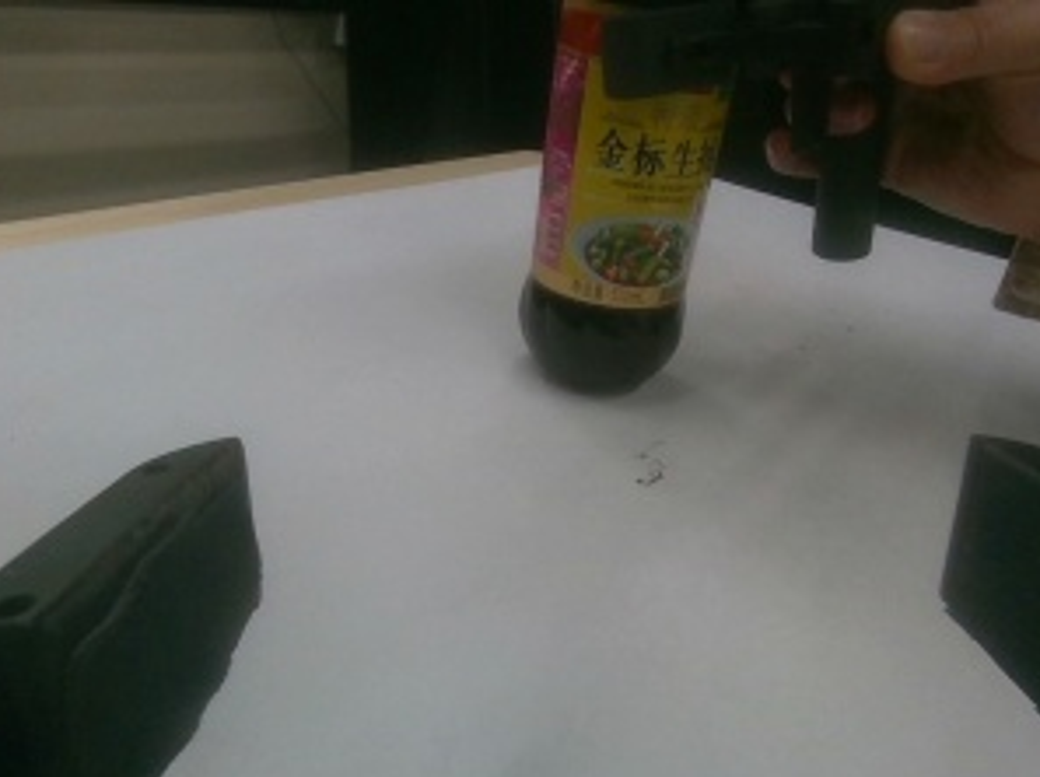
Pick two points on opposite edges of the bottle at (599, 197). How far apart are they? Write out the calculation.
True size ≈ 5.9 cm
Edge pixels: (539, 189), (702, 212)
Size in pixels = √((702 − 539)² + (212 − 189)²) = 165 px
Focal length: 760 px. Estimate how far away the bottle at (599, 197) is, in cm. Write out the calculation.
Distance from the camera = focal length × true size / size in pixels = 760 × 5.9 / 165 = 27.2 cm
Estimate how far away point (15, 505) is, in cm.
20.8
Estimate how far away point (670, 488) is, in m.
0.25
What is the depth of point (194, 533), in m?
0.08
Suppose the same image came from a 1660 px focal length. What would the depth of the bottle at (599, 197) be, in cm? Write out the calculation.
Distance from the camera = focal length × true size / size in pixels = 1660 × 5.9 / 165 = 59.4 cm
